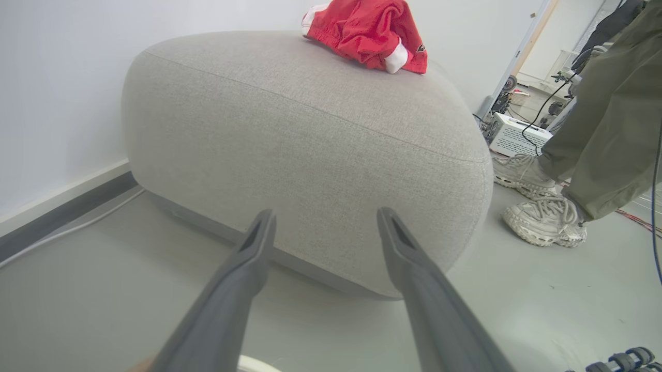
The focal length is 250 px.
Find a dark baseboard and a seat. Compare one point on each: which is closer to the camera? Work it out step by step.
Dark baseboard: at (63, 210), depth ~ 45.2 cm
Seat: at (310, 129), depth ~ 29.8 cm
Comparison: 29.8 < 45.2
Answer: seat
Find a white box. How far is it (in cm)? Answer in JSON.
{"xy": [517, 135], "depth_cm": 118.8}
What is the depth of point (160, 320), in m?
0.380
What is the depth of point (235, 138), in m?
0.320
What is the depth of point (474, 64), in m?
1.353
